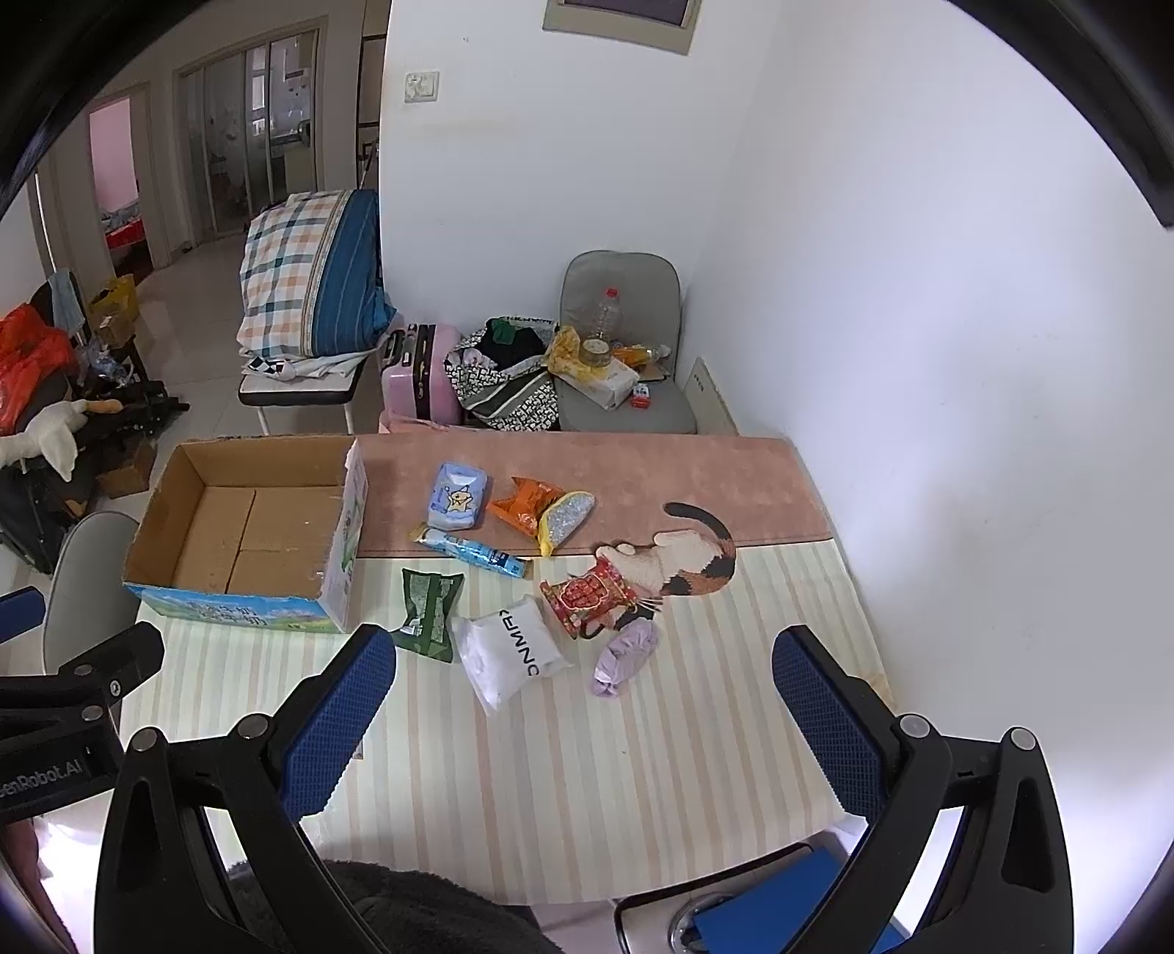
nearer the camera, the white pouch at (509,649) or the blue wipes pack at (456,495): The white pouch
lens-to-yellow-edged pouch at (565,517) distance: 66 cm
depth order the blue tube pack at (478,551) vs the green snack bag at (428,613) - farther: The blue tube pack
the blue wipes pack at (456,495) physical width: 8 cm
straight-line distance the yellow-edged pouch at (565,517) to the orange snack bag at (525,505): 6 cm
depth at the red packet at (591,599): 59 cm
